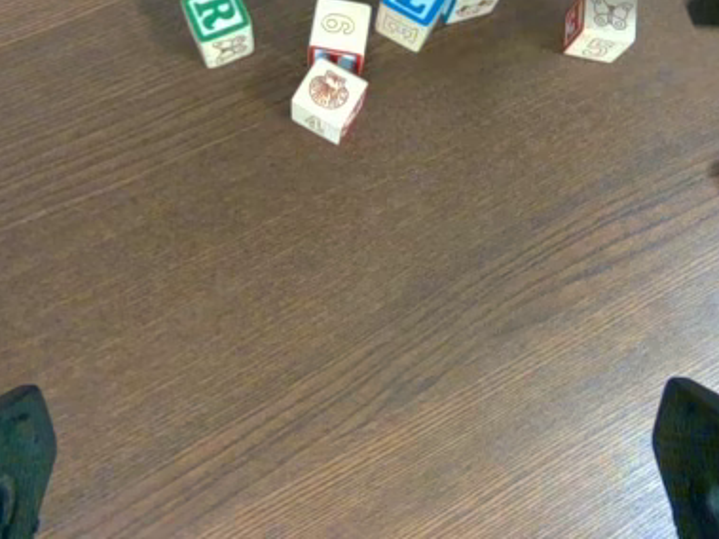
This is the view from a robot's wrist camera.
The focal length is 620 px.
<question>What side-to-side motion aligns the claw with the pale block seen at (329,99) in centimetres? Use signs: + is right.</question>
<answer>-1.5</answer>
<question>What forward distance along the tool axis separates the fingertips from the pale block seen at (329,99) in centimetres?</question>
<answer>24.1</answer>
